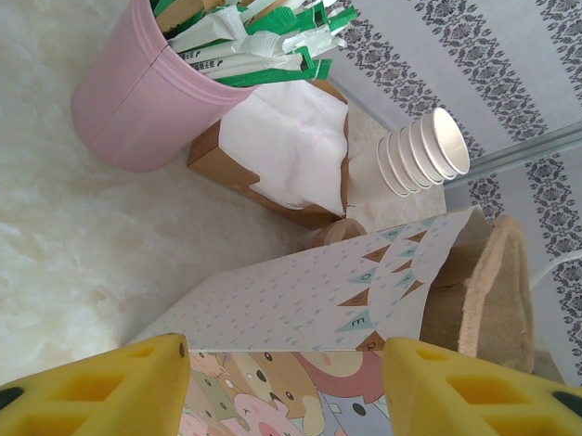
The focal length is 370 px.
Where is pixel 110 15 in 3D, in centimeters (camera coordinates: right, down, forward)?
(-19.0, -21.4, 37.8)

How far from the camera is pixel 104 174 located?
0.33m

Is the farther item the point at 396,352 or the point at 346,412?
the point at 346,412

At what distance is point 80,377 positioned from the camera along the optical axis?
0.07 metres

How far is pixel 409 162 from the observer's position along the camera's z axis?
0.45 m

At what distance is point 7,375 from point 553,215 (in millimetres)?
946

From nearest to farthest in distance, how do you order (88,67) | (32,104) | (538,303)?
1. (32,104)
2. (88,67)
3. (538,303)

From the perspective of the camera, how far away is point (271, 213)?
0.47 meters

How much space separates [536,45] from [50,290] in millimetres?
780

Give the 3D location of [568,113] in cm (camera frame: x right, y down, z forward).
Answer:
(57.9, -21.8, 76.7)

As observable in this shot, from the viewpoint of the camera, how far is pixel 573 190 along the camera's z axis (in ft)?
2.56

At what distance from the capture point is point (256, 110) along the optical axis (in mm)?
433

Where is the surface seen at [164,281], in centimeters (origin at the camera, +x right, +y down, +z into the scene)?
(-12.0, 6.0, 34.3)

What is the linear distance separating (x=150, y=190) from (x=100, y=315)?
126 millimetres

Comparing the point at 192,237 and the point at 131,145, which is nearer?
the point at 131,145

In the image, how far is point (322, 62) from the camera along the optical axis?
22.2 cm

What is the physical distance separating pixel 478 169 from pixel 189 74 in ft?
2.90

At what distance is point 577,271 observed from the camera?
28.72 inches

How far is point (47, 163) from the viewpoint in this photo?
0.30m

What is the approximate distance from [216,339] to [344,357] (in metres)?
0.10

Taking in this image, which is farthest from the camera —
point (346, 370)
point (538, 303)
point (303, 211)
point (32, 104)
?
point (538, 303)

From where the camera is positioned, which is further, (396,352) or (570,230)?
(570,230)

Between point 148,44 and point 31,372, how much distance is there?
24.2 cm
